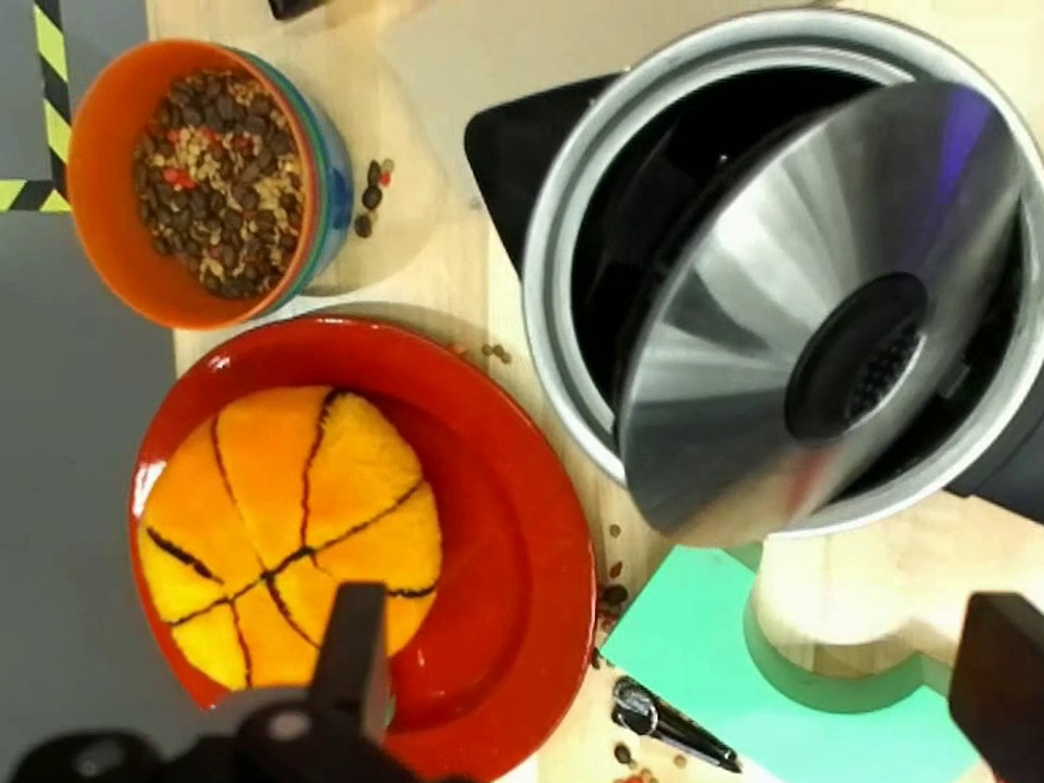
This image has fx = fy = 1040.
Q: Camera-to-orange bowl seen at column 114, row 184 range? Report lengths in millimeters.
A: 476 millimeters.
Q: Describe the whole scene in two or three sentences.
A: On a light wooden surface, a red plate with an orange plush basketball sits below a stack of cups or bowls whose orange top one holds a mix of dark, tan and red grains. To the right, a pot with black handles has a shiny metal lid resting at an angle, above a green cut-out block and a black pen-like object. Some loose grains are scattered on the surface, and dark gripper parts show at the lower edges.
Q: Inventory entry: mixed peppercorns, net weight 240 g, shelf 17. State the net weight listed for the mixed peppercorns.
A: 240 g
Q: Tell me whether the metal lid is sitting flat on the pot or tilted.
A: The lid is tilted, leaving the pot partly open.
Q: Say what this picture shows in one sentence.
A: A gripper's view looks down on a wooden surface with a red plate holding a plush basketball, a stack of colourful cups or bowls, and a silver-rimmed pot with a tilted metal lid.
